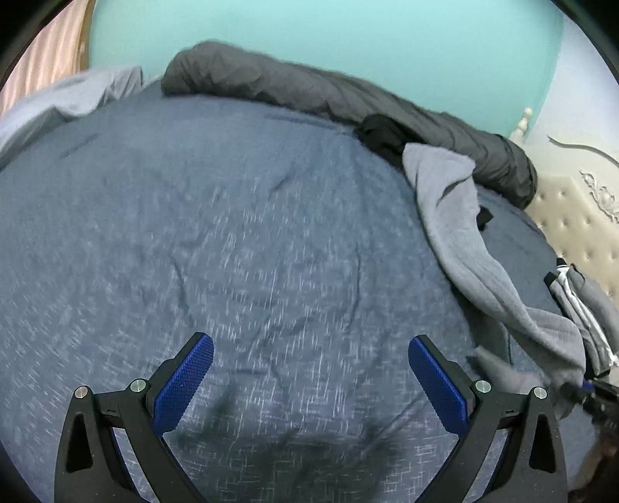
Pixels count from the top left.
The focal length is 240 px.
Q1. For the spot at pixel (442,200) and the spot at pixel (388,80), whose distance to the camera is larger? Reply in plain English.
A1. The more distant is the spot at pixel (388,80).

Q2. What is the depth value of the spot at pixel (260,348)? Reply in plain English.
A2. I'd say 7.3 inches.

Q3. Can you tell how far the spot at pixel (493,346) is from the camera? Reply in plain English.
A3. Roughly 10.0 inches.

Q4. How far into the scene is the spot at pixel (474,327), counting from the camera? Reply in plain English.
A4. About 10.6 inches from the camera.

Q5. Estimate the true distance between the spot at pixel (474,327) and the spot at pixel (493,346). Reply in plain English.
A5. Looks like 1.8 inches.

